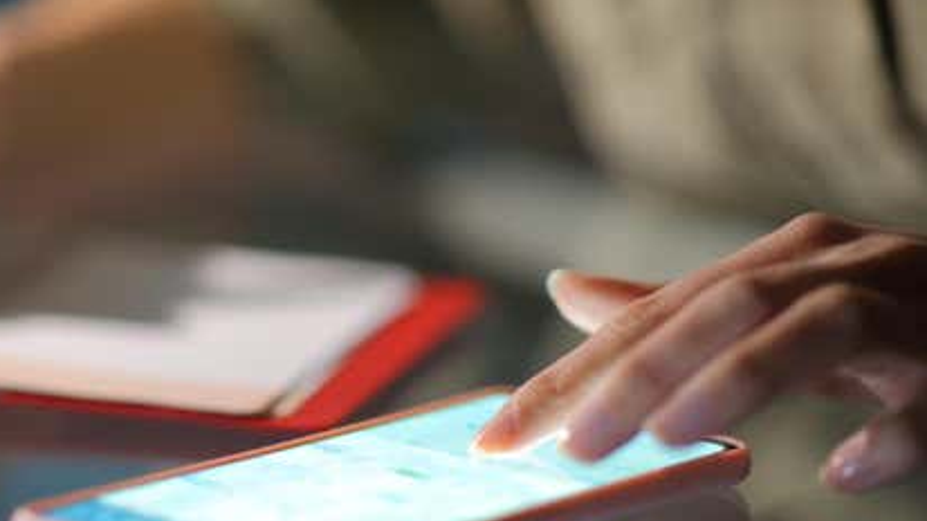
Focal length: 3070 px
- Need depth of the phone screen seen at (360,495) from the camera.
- Around 26.8 inches
